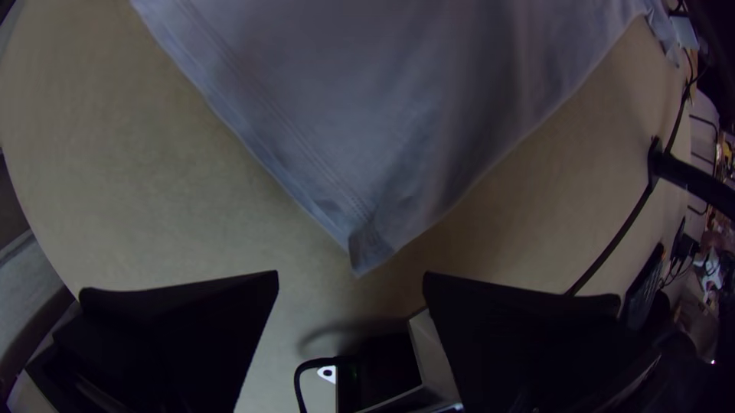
Tell me how far into the scene the point at [424, 173] sits, measured from the camera. Report lengths in m.
About 0.131 m
What's the range from the camera to the point at [189, 151] in m?
About 0.126 m
Is the point at [366, 112] less than 0.07 m out from the lens? (yes/no)
No
Which one is closer to the lens, the point at [479, 309] or the point at [437, 222], in this image?
The point at [479, 309]
